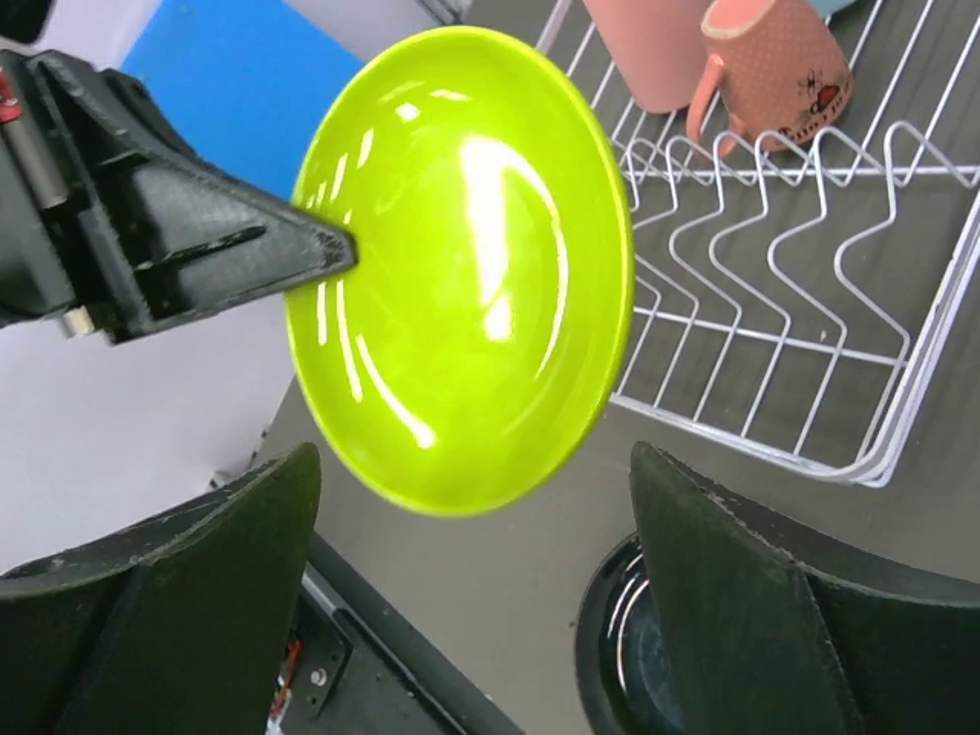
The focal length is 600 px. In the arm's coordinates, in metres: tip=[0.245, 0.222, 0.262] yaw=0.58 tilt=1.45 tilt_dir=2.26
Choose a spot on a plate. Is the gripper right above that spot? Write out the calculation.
Plate: pixel (460, 267)
Where the gripper would land: (537, 482)
Error right in the image ≈ -0.019 m
Error up in the image ≈ 0.078 m
Image right, in the arm's axes = (cos(yaw), sin(yaw)) = (cos(0.58), sin(0.58)) = (0.836, 0.548)
Image up, in the arm's axes = (-sin(yaw), cos(yaw)) = (-0.548, 0.836)
Move = error right * image right + error up * image up = -0.019 * (0.836, 0.548) + 0.078 * (-0.548, 0.836) = (-0.059, 0.055) m
Goal = tip + move = (0.245, 0.222) + (-0.059, 0.055) = (0.186, 0.277) m
Length of the move = sqrt((-0.059)^2 + 0.055^2) = 0.081 m
Lined up (within 0.02 m)? 0.081 >= 0.02, so no
